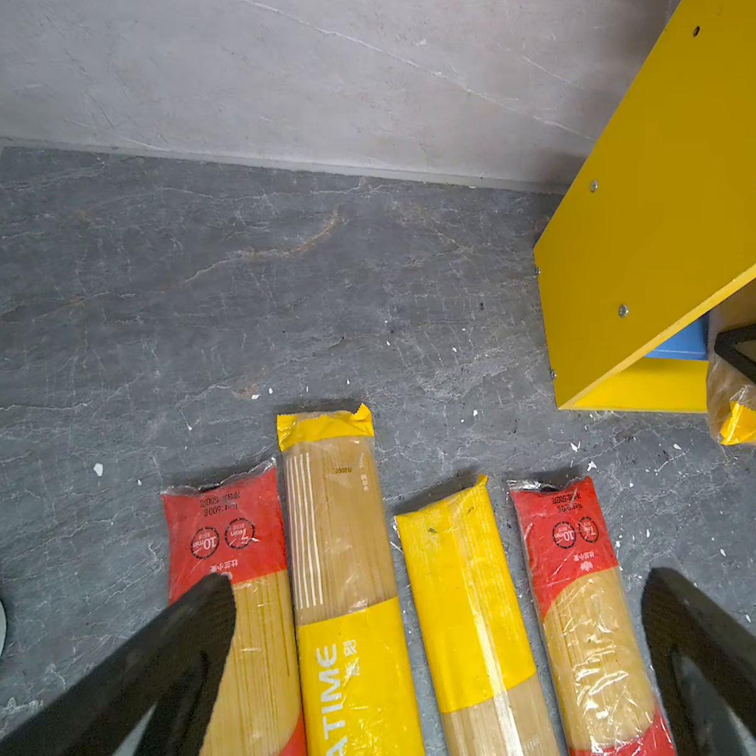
By how much should the gripper move forward to bring its tips level with the yellow-ended pack at pixel (472, 628)?
(A) 5.9 in (B) 11.0 in (C) 20.3 in (D) 37.7 in
Answer: (A) 5.9 in
For a straight-on approach to the yellow-ended pack at pixel (472, 628), what lateral and vertical repositioning does the gripper need first?
(A) right by 1.1 in, down by 9.6 in (B) left by 1.1 in, up by 9.6 in (C) left by 1.1 in, down by 9.6 in (D) right by 1.1 in, up by 9.6 in
Answer: (A) right by 1.1 in, down by 9.6 in
